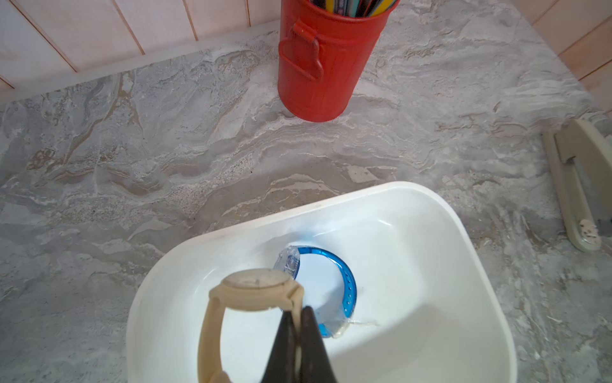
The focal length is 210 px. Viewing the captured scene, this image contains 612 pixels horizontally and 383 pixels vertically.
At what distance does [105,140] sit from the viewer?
0.22 m

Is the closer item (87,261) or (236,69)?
(87,261)

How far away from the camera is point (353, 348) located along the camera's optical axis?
0.629ft

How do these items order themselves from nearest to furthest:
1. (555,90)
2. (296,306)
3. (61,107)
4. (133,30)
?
(296,306)
(61,107)
(133,30)
(555,90)

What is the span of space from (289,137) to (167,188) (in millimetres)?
134

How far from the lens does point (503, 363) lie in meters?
0.15

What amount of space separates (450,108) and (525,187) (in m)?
0.13

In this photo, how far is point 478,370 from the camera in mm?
161

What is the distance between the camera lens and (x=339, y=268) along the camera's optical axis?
192 mm

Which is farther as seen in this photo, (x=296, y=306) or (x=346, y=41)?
(x=346, y=41)

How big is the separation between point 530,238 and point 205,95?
1.332 feet

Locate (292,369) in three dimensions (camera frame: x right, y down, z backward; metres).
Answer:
(-0.002, 0.047, -0.062)

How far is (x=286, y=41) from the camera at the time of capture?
0.583 feet

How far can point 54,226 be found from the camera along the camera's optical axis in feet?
0.62

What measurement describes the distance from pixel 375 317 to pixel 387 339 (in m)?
0.02

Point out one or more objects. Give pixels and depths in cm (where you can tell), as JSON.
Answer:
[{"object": "white storage box", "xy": [331, 206], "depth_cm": 16.0}, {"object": "marble bench", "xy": [165, 148], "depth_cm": 22.1}, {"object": "cream watch", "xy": [254, 288]}, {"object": "blue watch", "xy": [345, 291], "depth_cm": 18.8}]

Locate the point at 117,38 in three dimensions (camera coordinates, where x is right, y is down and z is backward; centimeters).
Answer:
(-21.1, -17.0, -24.7)

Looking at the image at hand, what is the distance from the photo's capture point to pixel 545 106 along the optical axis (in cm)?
31.2
